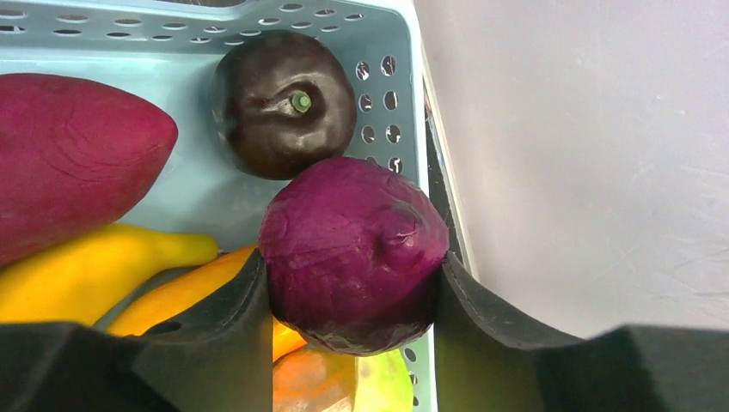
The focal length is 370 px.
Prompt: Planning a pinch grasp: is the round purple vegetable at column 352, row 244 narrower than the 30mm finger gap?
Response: no

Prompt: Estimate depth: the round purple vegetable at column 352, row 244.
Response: The round purple vegetable at column 352, row 244 sits about 4.0in away.

